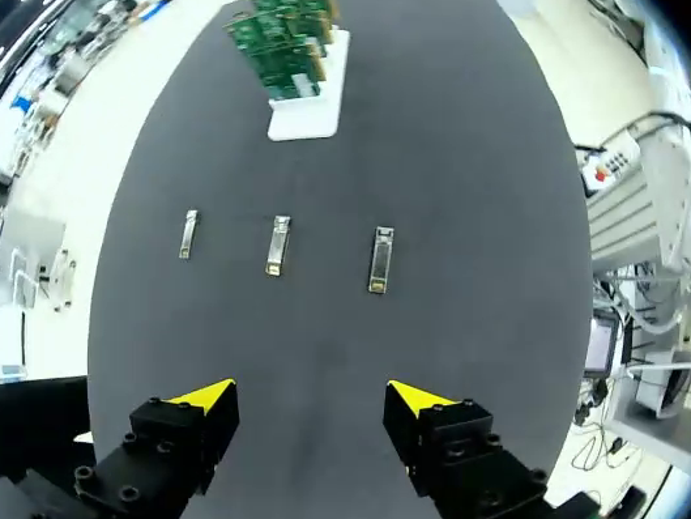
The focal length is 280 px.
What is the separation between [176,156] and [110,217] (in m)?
0.17

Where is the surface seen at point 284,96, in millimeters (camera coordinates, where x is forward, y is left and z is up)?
(258, 62, 180)

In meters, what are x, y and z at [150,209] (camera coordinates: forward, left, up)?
(0.315, 0.272, 0.077)

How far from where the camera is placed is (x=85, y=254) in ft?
1.12

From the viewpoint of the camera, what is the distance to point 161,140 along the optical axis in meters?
0.35

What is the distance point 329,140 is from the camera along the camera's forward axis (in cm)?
28.3

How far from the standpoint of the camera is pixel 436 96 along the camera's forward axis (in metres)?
0.28

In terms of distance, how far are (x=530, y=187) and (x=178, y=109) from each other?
0.53 m

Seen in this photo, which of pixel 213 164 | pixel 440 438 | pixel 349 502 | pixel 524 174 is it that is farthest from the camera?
pixel 213 164

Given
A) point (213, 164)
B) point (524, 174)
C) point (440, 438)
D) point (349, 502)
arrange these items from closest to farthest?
point (440, 438), point (349, 502), point (524, 174), point (213, 164)

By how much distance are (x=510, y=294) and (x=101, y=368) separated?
551 mm

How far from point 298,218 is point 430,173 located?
139 millimetres

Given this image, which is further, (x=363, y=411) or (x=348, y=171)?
(x=348, y=171)

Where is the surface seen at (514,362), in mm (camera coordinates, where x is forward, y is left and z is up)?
(200, -154, -87)

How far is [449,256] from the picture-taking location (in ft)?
0.77

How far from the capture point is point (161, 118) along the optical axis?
0.37m

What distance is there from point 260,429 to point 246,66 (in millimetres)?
511

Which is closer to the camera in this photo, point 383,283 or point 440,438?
point 440,438

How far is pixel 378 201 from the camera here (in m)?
0.26

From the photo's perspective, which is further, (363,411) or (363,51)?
(363,51)

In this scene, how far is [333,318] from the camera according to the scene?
0.24 meters

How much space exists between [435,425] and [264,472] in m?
0.25

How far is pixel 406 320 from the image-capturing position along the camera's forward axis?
228 mm
